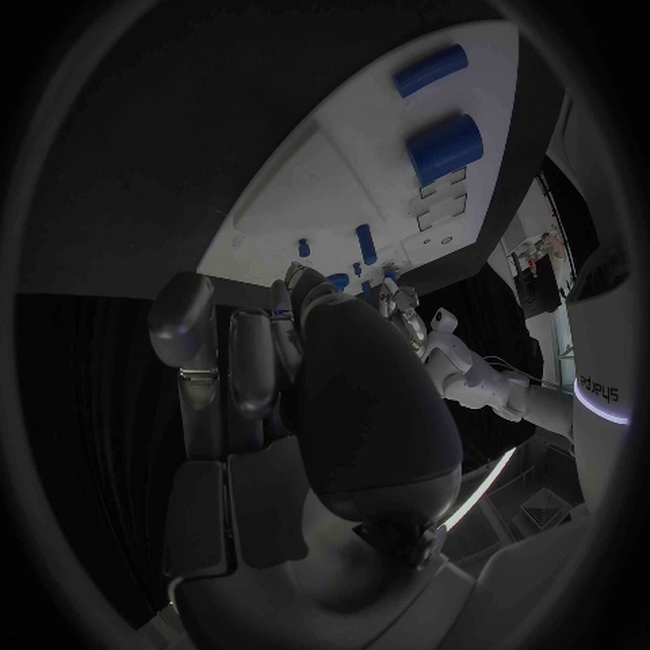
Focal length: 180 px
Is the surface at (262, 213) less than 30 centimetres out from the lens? Yes
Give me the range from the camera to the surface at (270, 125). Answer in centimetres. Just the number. 10
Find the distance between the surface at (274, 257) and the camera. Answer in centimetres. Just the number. 24
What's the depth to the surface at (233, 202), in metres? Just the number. 0.15
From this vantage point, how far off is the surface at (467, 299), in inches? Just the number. 44
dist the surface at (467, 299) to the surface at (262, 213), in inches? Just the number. 60
